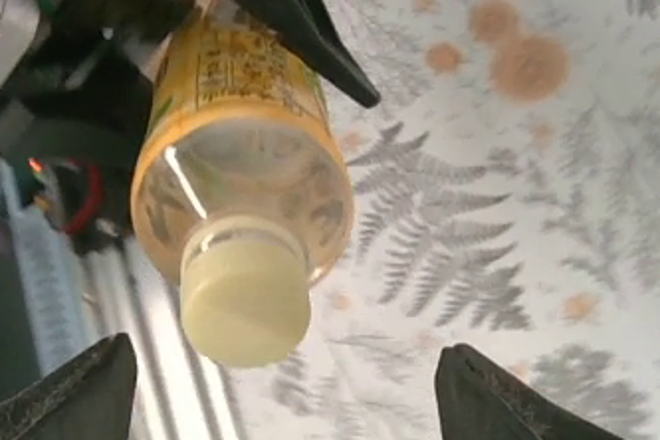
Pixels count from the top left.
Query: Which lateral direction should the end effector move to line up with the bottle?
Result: left
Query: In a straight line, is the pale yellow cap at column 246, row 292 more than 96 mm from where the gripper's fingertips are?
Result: No
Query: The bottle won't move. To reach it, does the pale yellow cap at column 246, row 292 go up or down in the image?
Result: up
